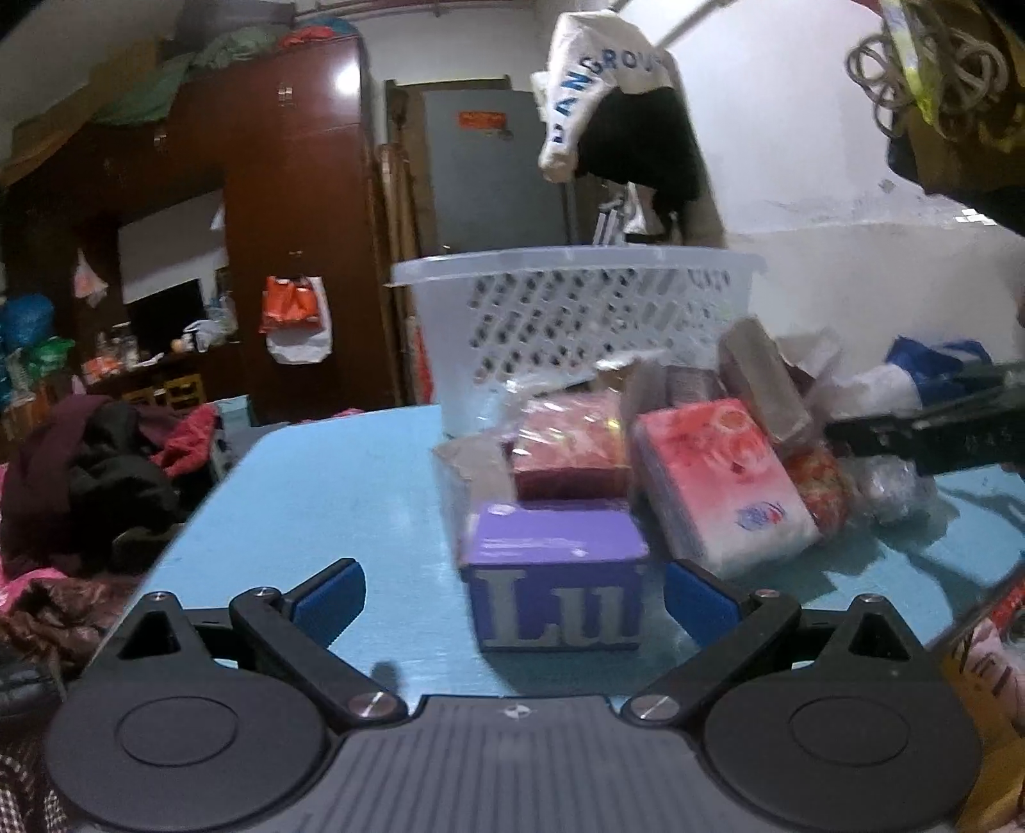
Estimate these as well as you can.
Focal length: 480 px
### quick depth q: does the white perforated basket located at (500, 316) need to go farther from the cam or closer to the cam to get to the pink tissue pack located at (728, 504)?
Closer

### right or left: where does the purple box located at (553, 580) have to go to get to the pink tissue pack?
Right

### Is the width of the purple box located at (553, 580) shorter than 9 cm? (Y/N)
Y

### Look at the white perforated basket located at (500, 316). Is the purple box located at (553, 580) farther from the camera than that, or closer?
Closer

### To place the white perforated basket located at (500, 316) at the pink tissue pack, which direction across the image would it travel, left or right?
Right

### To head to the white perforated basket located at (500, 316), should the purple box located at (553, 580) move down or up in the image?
Up

